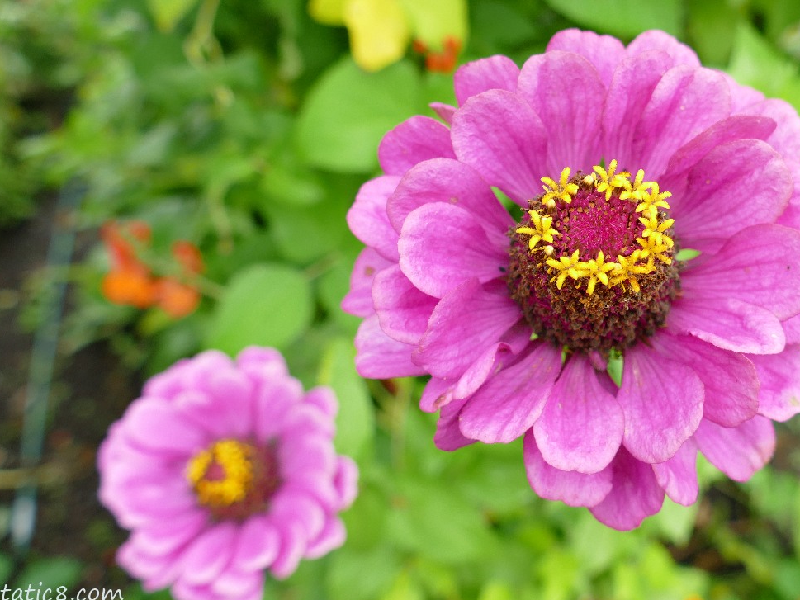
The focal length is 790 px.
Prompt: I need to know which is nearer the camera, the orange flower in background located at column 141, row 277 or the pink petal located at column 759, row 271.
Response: the pink petal

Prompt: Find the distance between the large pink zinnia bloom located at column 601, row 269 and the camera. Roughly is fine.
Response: 12 centimetres

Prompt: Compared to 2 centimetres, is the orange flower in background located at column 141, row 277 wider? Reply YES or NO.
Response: YES

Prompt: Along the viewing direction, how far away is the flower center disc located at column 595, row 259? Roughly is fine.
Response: 12 centimetres

